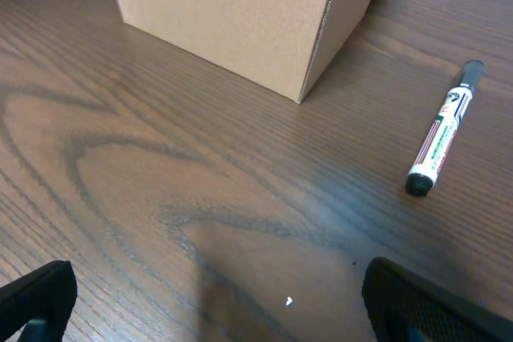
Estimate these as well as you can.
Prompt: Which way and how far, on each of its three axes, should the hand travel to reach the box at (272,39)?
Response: Right: 3.7 cm; up: 6.5 cm; forward: 15.5 cm

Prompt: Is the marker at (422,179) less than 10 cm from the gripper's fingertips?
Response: No

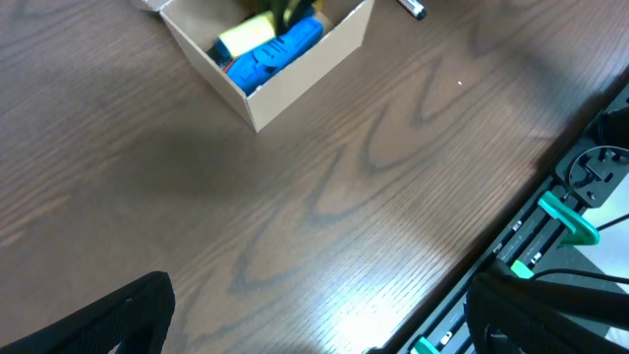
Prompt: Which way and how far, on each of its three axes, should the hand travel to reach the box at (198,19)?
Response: Left: 14.0 cm; up: 7.5 cm; forward: 34.7 cm

